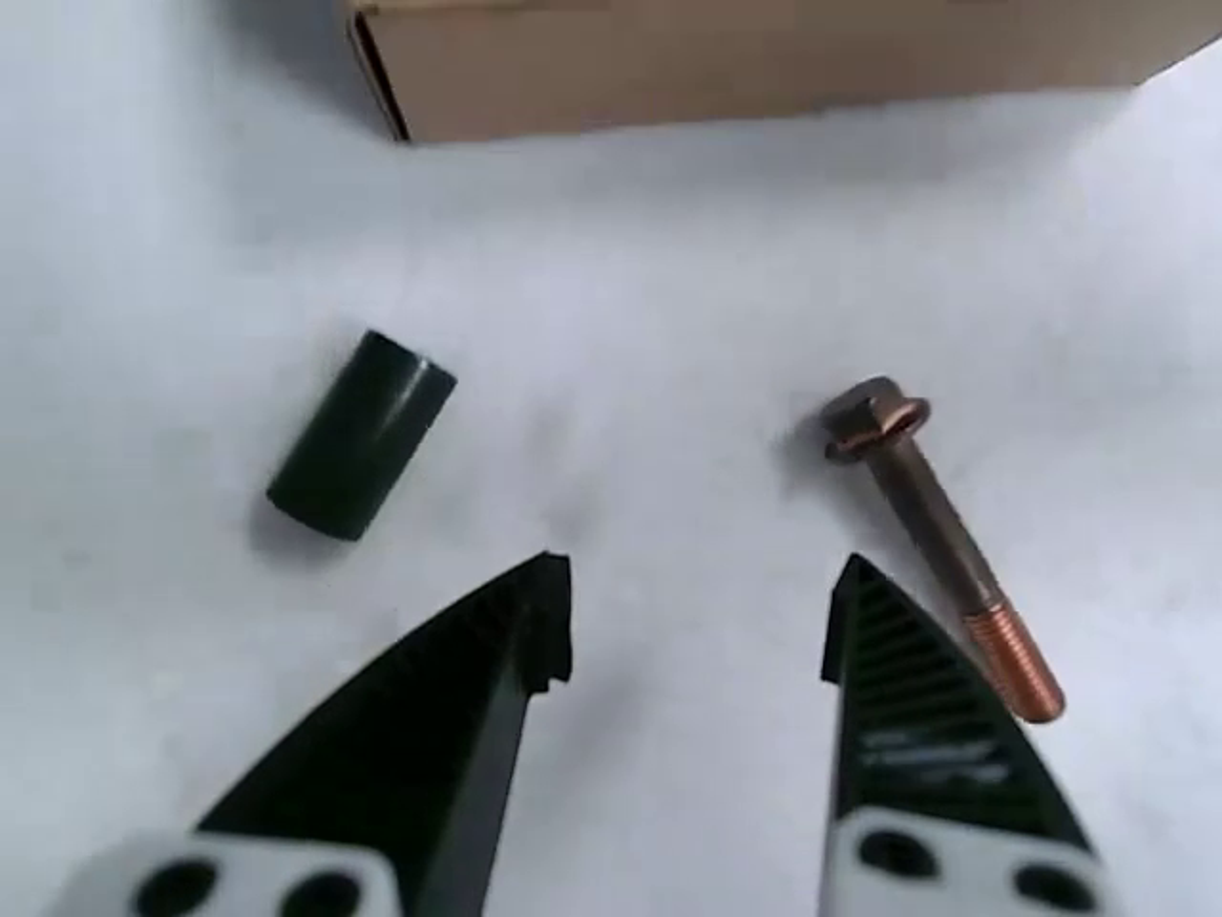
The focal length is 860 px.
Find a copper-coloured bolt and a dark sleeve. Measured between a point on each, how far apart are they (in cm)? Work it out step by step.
Copper-coloured bolt: at (942, 543), depth ≈ 16.5 cm
Dark sleeve: at (359, 436), depth ≈ 14.8 cm
Offset across the image ≈ 10.8 cm
Depth offset = 16.5 - 14.8 = 1.7 cm
Straight-line distance = sqrt(offset across the image^2 + depth offset^2) = sqrt(10.8^2 + 1.7^2) = 10.9 cm
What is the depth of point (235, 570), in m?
0.161
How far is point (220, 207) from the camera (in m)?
0.167
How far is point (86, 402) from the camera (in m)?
0.161
